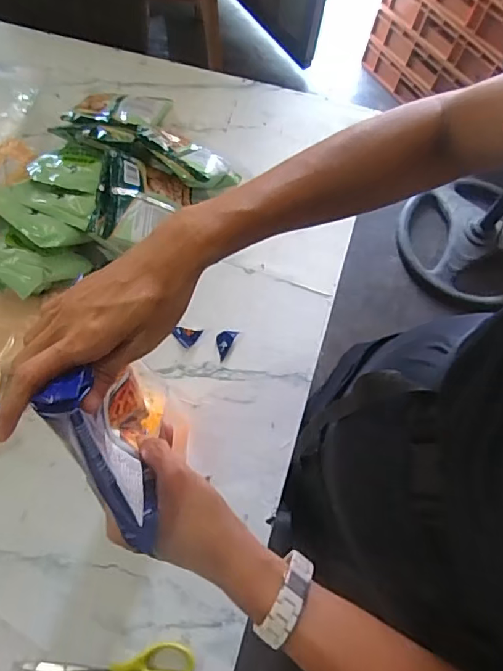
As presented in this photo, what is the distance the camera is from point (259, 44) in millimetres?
1891

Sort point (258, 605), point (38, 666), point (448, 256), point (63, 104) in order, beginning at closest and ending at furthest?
point (258, 605)
point (38, 666)
point (63, 104)
point (448, 256)

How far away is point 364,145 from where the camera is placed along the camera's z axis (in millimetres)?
330

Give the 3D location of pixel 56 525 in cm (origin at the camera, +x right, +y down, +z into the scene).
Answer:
(-22.8, 21.4, 58.6)

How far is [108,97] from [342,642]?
77.0 cm

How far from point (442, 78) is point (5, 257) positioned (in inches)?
55.82

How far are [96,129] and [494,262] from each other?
118.3 centimetres

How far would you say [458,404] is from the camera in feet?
1.152

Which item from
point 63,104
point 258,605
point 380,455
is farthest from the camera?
point 63,104

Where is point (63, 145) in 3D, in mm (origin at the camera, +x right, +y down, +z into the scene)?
(-279, -284, 667)

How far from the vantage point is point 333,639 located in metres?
0.315

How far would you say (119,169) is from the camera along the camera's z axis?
2.048ft

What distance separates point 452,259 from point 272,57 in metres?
1.209

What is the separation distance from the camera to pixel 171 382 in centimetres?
64.5

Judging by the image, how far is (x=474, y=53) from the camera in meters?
1.349

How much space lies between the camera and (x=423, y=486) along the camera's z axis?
36.5 cm

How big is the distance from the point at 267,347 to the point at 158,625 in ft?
1.086

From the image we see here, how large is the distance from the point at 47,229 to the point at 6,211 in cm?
6.4

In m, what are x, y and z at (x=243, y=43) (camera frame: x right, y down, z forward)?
(-0.028, -1.196, 1.850)

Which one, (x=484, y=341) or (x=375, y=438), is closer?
(x=484, y=341)

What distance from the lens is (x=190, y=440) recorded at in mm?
625

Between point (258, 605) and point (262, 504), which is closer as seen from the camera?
point (258, 605)

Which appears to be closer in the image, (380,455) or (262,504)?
(380,455)
